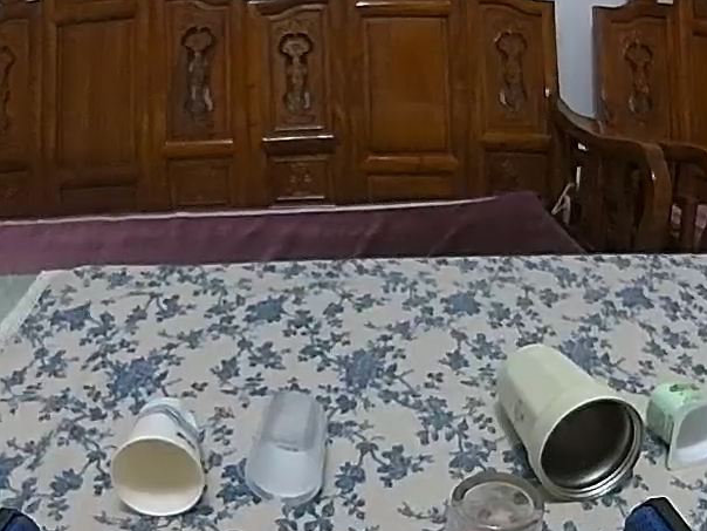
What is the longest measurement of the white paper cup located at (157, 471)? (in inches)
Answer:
3.7 inches.
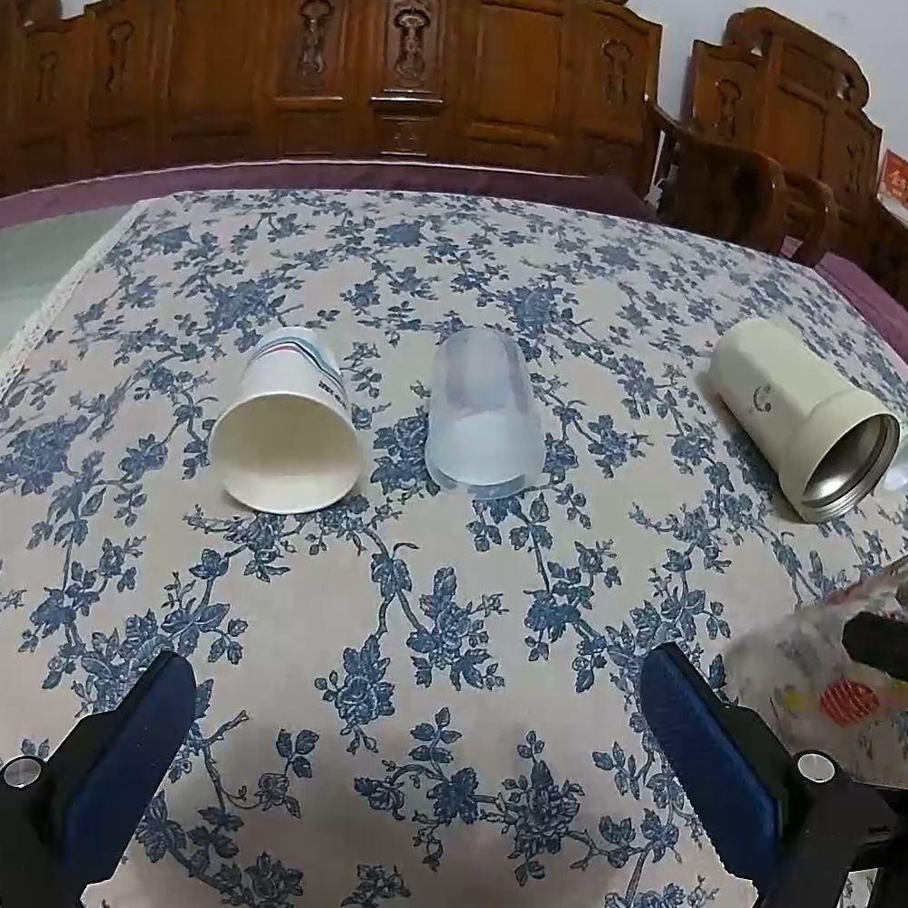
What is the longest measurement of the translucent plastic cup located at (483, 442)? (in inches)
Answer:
3.6 inches.
